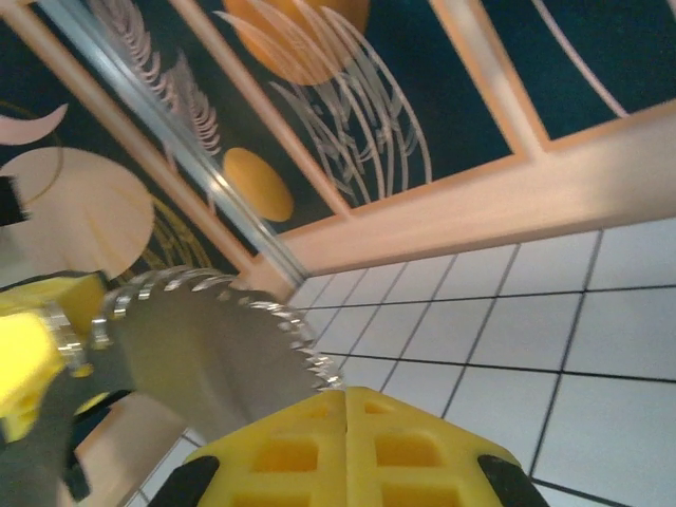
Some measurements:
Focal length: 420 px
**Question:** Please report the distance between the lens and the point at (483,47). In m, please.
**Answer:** 0.435 m.

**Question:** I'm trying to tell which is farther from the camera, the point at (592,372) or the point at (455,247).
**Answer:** The point at (455,247).

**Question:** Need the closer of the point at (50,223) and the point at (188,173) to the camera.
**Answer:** The point at (50,223).

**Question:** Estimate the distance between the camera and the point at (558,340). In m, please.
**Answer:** 0.397 m.

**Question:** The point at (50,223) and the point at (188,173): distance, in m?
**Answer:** 0.267 m.

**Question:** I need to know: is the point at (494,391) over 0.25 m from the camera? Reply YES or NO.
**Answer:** YES.

